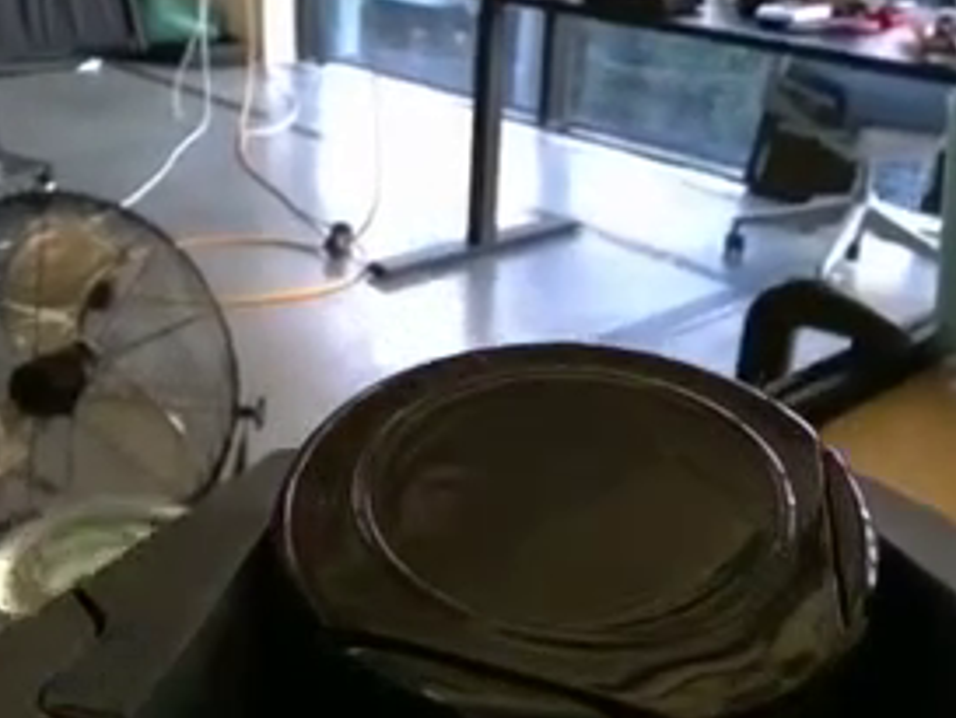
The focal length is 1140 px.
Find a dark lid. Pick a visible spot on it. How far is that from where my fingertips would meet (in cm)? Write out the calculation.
Where the fingertips would meet: pixel (546, 503), depth: about 11.0 cm
Dark lid: pixel (576, 541), depth: about 8.5 cm
Ahead = object depth - fingertip depth = 8.5 - 11.0 = -2.5 cm
Right of the fingertips: about 0.0 cm
Down from the fingertips: about -0.1 cm
Distance = sqrt(ahead^2 + right^2 + down^2) = sqrt((-2.5)^2 + 0.0^2 + (-0.1)^2) = 2.5 cm
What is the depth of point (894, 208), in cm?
307.5
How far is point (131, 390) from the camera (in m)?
1.628
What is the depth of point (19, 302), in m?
1.636
